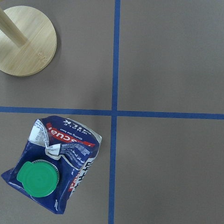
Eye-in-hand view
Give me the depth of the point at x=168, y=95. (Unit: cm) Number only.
39.9
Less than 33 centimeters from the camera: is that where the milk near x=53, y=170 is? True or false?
True
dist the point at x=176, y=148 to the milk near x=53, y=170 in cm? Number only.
26.3
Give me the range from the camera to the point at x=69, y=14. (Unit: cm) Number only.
39.8
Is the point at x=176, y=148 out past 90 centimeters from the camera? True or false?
False
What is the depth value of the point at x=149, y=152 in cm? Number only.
39.2
